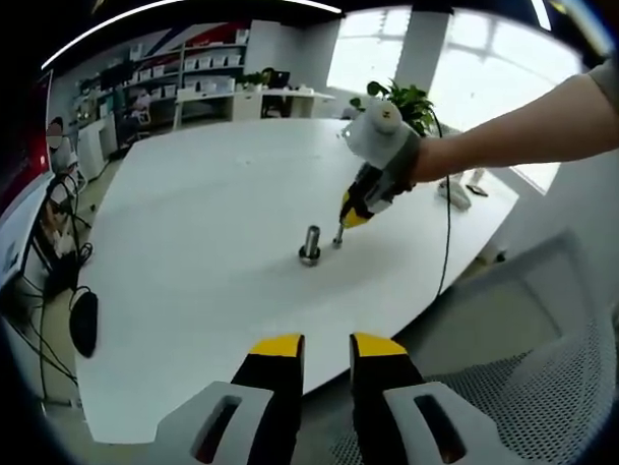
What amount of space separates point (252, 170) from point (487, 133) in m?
0.55

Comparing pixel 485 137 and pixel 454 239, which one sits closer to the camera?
pixel 485 137

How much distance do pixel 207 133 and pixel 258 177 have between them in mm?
528

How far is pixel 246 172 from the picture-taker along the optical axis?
0.56m

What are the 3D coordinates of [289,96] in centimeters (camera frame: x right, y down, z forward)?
(-39.4, -238.1, 323.1)

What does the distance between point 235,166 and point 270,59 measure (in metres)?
5.03

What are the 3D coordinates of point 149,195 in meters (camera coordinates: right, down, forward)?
(-0.414, -0.097, 0.440)

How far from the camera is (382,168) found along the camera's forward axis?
23.7cm

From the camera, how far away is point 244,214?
427 millimetres

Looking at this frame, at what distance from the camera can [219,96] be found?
2279mm

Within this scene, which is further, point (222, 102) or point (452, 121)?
point (222, 102)

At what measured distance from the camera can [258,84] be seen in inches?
105.73

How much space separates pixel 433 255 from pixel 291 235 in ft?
1.00

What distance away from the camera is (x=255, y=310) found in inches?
10.86

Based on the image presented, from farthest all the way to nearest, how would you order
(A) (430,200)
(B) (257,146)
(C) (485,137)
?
(B) (257,146), (A) (430,200), (C) (485,137)

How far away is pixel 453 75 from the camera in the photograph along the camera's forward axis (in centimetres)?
164.0

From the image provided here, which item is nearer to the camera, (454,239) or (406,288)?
(406,288)

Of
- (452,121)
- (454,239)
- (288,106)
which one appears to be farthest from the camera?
(288,106)

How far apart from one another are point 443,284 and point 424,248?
96 millimetres

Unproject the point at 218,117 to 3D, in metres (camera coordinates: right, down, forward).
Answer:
(-2.040, -2.510, 3.948)

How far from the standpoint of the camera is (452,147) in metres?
0.21

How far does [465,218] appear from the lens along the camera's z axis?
0.57m

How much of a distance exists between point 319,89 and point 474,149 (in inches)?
180.11
